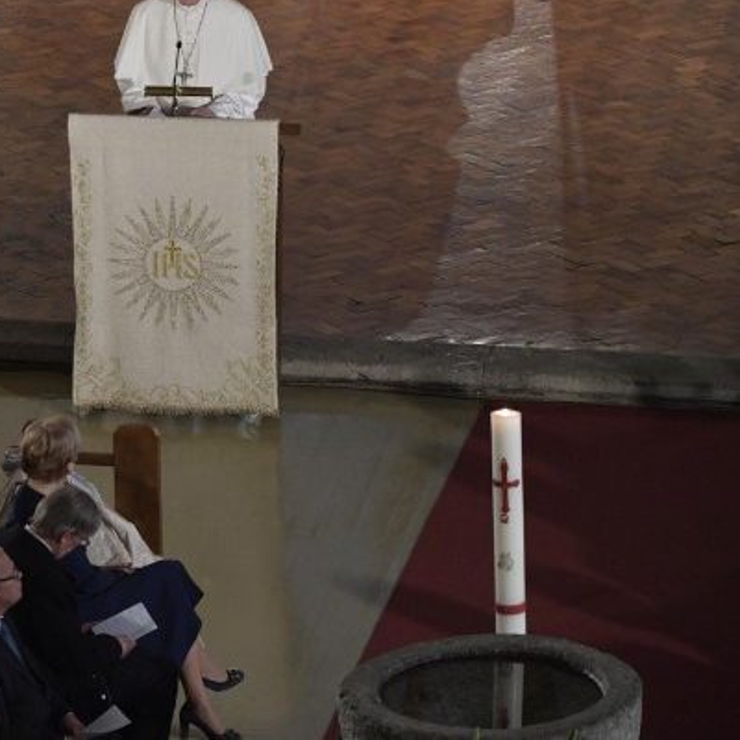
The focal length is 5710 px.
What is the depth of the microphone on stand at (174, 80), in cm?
2315.6
